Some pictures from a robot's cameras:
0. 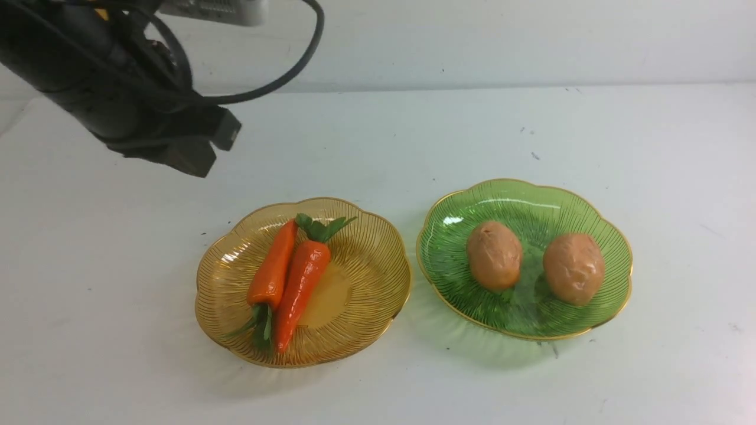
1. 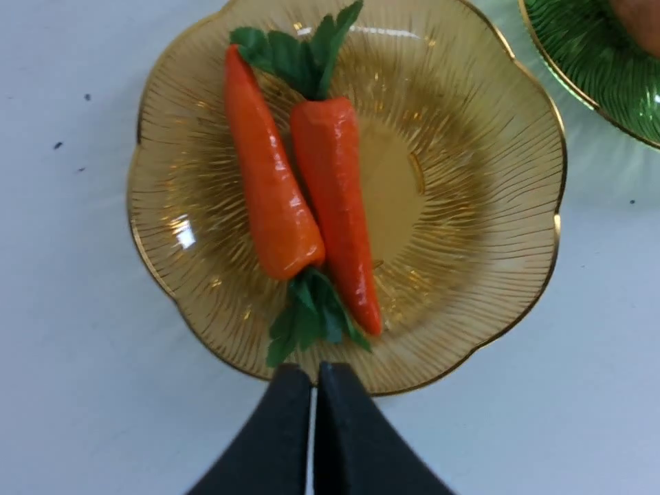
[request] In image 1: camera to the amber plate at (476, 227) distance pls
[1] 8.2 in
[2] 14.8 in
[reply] [2] 14.8 in
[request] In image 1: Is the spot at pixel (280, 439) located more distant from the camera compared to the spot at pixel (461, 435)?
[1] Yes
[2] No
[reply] [2] No
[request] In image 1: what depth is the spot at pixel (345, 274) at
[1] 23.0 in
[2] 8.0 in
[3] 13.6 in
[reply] [3] 13.6 in
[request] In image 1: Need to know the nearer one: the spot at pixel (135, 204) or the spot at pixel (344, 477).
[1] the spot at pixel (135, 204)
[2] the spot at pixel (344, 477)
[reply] [2] the spot at pixel (344, 477)
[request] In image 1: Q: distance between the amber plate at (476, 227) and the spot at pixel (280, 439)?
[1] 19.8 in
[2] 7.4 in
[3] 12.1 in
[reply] [3] 12.1 in
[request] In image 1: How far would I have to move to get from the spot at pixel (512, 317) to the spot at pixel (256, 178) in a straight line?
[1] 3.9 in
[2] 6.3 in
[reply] [2] 6.3 in
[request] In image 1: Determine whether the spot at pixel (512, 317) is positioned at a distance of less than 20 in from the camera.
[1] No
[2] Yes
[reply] [2] Yes
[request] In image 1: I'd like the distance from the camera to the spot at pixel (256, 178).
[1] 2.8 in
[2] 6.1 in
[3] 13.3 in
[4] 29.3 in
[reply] [3] 13.3 in
